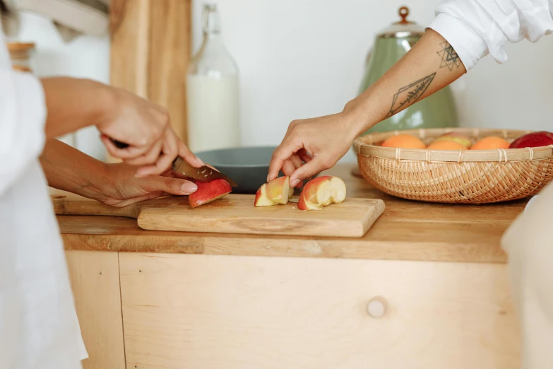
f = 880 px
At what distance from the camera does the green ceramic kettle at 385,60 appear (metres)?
1.553 metres.
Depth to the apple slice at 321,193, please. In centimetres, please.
124.7 centimetres.
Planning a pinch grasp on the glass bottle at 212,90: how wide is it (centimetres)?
9.9 centimetres.
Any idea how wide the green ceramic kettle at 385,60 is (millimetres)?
186 millimetres.
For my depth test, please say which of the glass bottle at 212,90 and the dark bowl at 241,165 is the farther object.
The glass bottle.
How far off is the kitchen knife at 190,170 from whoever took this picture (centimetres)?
125.8 centimetres.
